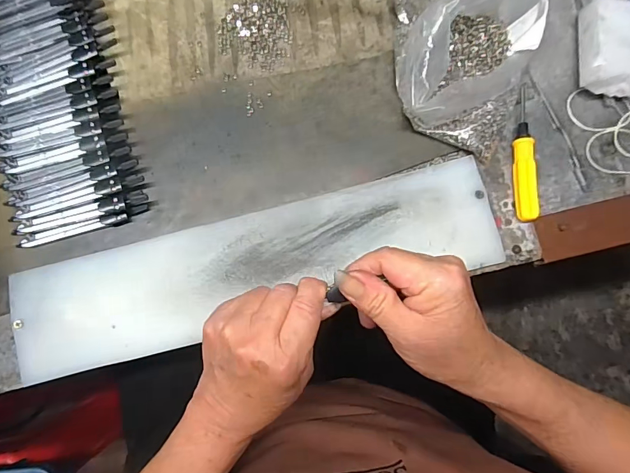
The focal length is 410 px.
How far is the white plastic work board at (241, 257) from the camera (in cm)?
33.6
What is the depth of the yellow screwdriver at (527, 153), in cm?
34.3
